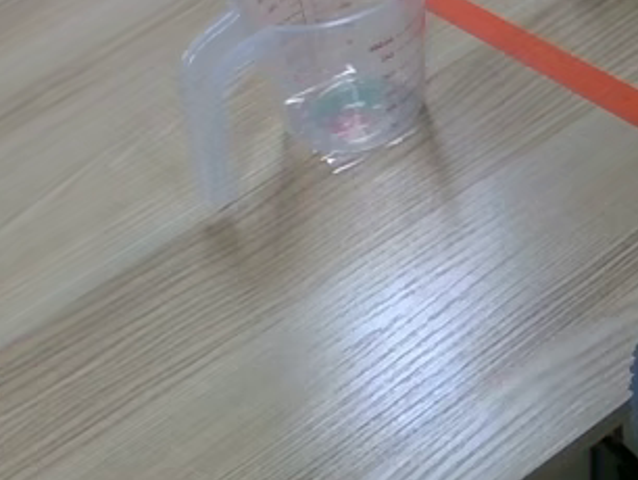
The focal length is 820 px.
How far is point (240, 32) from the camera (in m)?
0.366
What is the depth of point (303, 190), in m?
0.408
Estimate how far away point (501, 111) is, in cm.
40.6
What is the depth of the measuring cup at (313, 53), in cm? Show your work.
Physical size: about 11.3 cm
Opposite edges: (181, 80), (424, 31)
Size in the image = sqrt((424 - 181)^2 + (80 - 31)^2) = 248 px
Depth = focal length * physical size / size in the image = 820 * 11.3 / 248 = 37.4 cm
